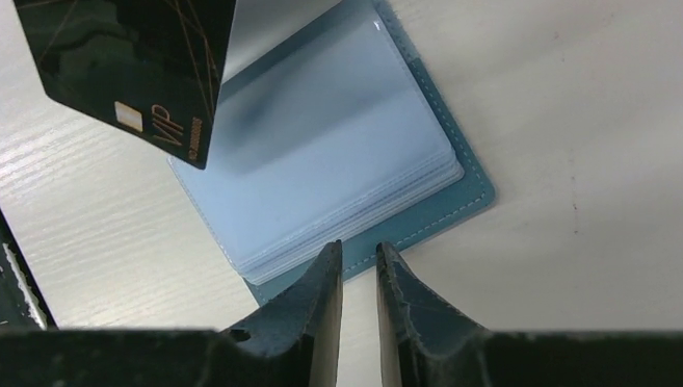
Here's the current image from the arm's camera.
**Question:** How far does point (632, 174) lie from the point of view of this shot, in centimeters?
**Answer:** Around 15.1 cm.

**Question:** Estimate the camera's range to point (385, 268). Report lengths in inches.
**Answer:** Depth: 4.5 in.

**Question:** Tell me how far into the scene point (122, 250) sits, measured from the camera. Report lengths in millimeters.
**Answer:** Depth: 205 mm.

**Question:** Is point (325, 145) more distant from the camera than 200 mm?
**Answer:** no

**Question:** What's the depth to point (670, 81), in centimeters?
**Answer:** 14.4 cm from the camera.

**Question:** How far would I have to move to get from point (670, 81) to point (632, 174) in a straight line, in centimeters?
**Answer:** I get 3.2 cm.

